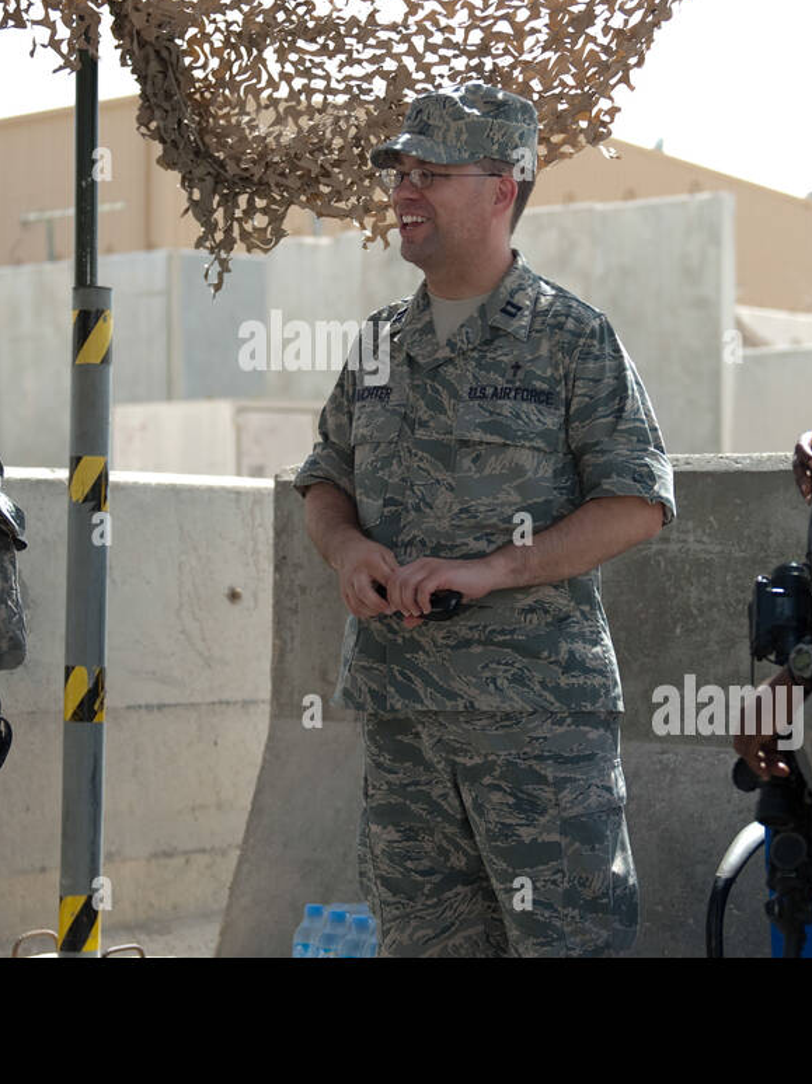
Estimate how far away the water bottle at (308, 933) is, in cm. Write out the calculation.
Opposite edges: (313, 903), (304, 957)
Real size ≈ 15.0 cm
Size in the image = √((313 - 304)² + (957 - 903)²) = 55 px
Focal length ≈ 1690 px
Depth = focal length · real size / size in the image = 1690 · 15.0 / 55 = 460.9 cm
